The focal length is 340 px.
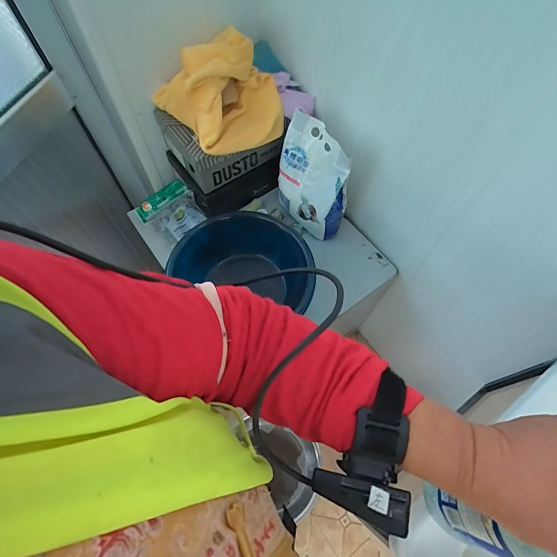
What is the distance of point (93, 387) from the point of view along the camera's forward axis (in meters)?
0.146

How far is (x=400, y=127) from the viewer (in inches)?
27.32

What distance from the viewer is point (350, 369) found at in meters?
0.253

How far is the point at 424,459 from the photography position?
0.224m

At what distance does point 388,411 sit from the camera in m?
0.241

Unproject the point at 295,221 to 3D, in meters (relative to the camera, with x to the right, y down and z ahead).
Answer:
(0.049, -0.164, 0.964)

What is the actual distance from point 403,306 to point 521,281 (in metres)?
0.409

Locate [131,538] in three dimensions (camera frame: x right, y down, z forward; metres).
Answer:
(-0.062, 0.111, 0.143)

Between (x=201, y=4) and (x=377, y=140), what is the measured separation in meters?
0.434

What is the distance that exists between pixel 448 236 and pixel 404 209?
0.122 meters

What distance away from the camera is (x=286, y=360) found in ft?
0.746

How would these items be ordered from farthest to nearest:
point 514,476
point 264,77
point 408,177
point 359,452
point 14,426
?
point 264,77 → point 408,177 → point 359,452 → point 514,476 → point 14,426

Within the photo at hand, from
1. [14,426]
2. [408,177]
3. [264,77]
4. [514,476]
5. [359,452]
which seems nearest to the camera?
[14,426]

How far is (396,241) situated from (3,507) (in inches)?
34.79

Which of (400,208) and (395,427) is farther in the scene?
(400,208)

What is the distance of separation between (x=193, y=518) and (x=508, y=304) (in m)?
0.731

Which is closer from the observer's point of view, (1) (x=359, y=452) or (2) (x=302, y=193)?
(1) (x=359, y=452)

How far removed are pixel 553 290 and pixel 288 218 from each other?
62.2cm

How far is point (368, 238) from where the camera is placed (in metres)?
0.954

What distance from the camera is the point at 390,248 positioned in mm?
917

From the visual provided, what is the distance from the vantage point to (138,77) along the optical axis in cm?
75.9

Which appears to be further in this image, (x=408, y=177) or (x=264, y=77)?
(x=264, y=77)

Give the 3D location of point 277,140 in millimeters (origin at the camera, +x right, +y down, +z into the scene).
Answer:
(-2, -353, 865)
